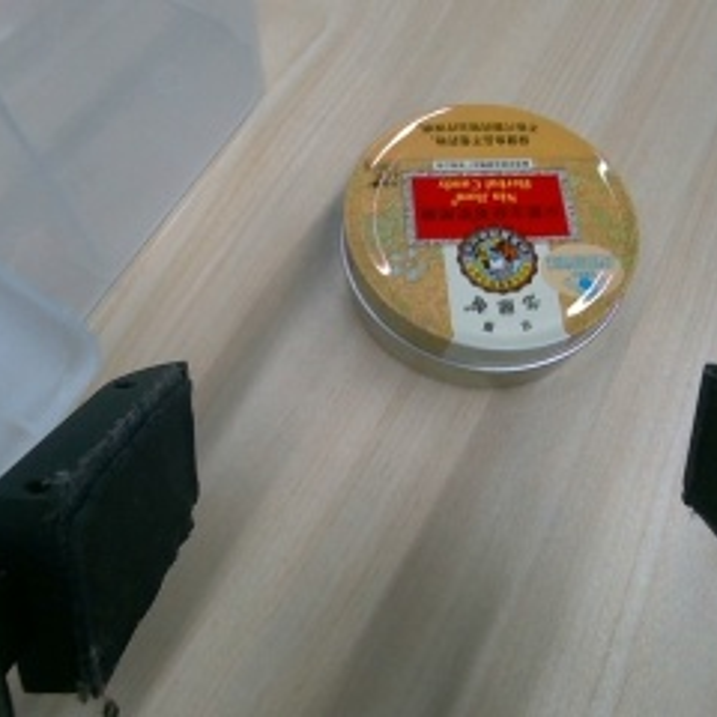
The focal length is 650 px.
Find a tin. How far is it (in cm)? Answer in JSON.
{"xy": [491, 237], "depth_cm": 15.0}
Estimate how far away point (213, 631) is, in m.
0.137
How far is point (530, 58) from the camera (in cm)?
20.7
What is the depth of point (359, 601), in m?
0.141
